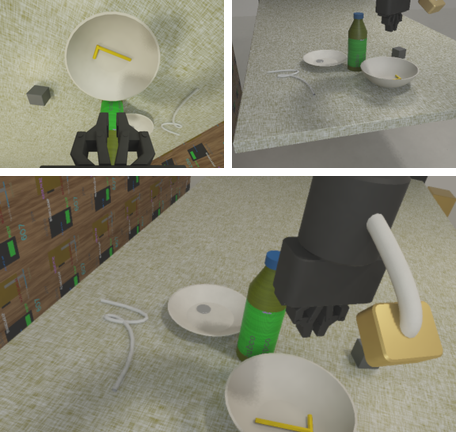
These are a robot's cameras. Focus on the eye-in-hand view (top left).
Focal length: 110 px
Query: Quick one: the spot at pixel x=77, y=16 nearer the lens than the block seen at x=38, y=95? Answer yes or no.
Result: Yes
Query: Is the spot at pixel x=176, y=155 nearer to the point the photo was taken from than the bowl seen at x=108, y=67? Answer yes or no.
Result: No
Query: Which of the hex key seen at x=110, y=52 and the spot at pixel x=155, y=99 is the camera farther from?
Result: The spot at pixel x=155, y=99
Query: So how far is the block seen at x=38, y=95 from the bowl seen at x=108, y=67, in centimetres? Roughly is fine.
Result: 17 cm
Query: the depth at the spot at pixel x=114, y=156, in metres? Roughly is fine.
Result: 0.18 m
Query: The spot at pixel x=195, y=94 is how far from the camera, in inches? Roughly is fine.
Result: 11 in
